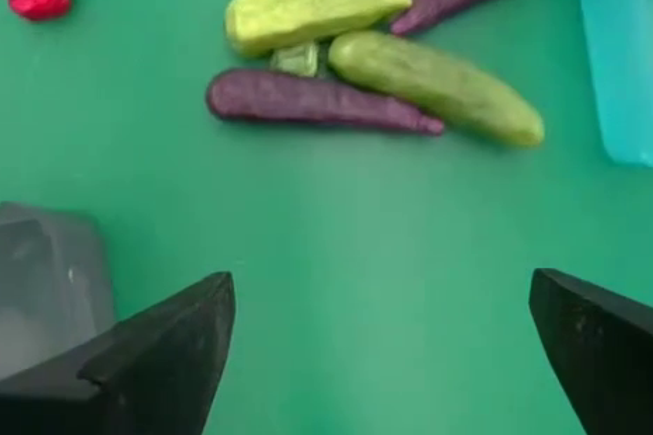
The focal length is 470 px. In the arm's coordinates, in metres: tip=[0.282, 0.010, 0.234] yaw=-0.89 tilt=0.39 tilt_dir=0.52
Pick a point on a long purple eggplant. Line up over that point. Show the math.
Long purple eggplant: pixel (252, 96)
Where the gripper would land: (331, 249)
Error right in the picture: about -0.054 m
Error up in the picture: about 0.102 m
Picture right, in the arm's axes = (cos(yaw), sin(yaw)) = (cos(-0.89), sin(-0.89)) = (0.629, -0.777)
Picture up, in the arm's axes = (-sin(yaw), cos(yaw)) = (0.777, 0.629)
Move = error right * picture right + error up * picture up = -0.054 * (0.629, -0.777) + 0.102 * (0.777, 0.629) = (0.045, 0.106) m
New position = tip + move = (0.282, 0.010) + (0.045, 0.106) = (0.327, 0.116) m
Distance to move = sqrt(0.045^2 + 0.106^2) = 0.115 m
Lined up to begin with (within 0.02 m)? 0.115 >= 0.02, so no
